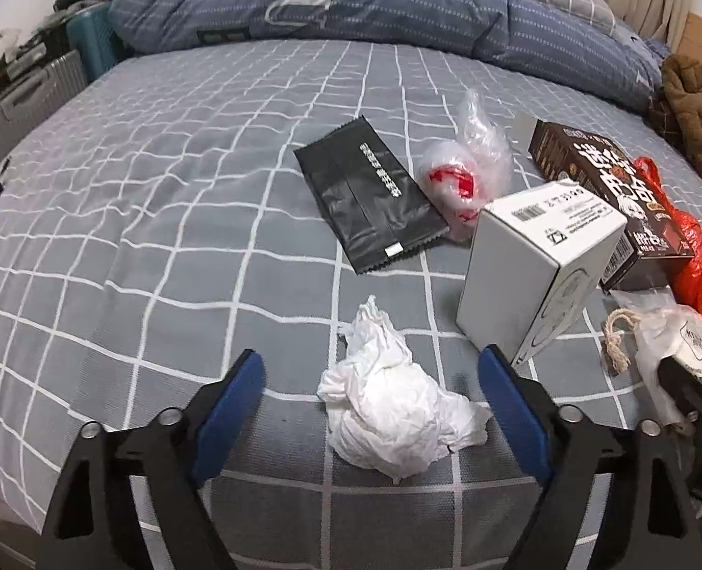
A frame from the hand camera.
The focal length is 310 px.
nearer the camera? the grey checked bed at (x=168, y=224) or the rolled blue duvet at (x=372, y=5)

grey checked bed

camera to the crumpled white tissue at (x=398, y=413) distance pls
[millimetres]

92

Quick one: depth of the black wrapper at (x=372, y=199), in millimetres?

183

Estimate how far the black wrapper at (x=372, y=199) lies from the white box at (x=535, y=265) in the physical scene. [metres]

0.113

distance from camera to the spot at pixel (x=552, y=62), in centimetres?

48.2

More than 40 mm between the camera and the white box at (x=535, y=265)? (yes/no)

yes

